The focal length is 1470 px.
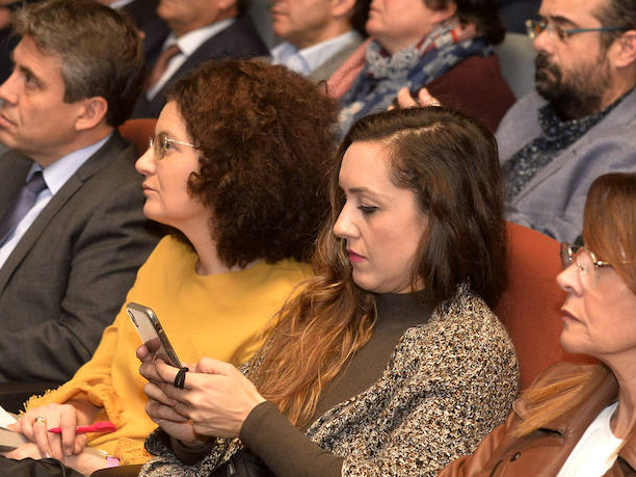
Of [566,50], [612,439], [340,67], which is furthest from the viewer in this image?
[340,67]

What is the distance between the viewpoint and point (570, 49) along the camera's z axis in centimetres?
347

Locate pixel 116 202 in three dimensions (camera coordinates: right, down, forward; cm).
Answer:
(-41, -7, 301)

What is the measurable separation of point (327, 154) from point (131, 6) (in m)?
2.64

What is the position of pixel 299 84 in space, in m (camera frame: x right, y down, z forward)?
(-0.03, -0.28, 2.64)

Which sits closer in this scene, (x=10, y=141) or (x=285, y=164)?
(x=285, y=164)

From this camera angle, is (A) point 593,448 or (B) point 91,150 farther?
(B) point 91,150

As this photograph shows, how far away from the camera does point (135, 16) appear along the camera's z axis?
16.6ft

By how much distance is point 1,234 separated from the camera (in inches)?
127

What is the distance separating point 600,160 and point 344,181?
113 cm

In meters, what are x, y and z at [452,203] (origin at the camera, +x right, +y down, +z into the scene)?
(0.20, -0.05, 2.23)

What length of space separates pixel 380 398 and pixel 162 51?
293cm

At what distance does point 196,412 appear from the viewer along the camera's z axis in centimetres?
222

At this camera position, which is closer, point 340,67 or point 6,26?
point 340,67

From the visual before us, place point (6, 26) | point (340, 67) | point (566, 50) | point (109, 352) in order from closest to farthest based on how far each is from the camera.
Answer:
point (109, 352)
point (566, 50)
point (340, 67)
point (6, 26)

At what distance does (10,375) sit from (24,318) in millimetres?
151

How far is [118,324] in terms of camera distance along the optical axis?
9.13ft

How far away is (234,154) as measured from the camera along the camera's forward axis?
2556mm

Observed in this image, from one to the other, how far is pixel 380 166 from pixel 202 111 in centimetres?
46

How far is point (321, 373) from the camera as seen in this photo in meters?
2.31

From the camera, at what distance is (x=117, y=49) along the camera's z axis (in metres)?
3.18

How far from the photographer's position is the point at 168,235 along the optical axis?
2759 millimetres

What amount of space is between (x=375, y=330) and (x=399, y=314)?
5 cm
